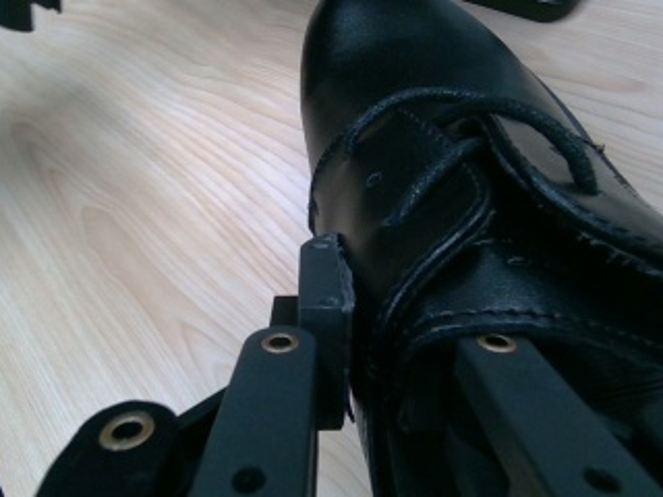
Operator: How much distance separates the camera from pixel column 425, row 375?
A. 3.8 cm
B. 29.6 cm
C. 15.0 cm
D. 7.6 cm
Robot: D
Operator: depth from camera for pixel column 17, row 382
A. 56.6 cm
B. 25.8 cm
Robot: B
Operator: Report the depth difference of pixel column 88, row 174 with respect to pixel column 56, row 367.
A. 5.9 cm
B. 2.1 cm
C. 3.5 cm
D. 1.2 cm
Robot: A
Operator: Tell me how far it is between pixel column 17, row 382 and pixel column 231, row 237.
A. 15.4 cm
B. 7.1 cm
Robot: A
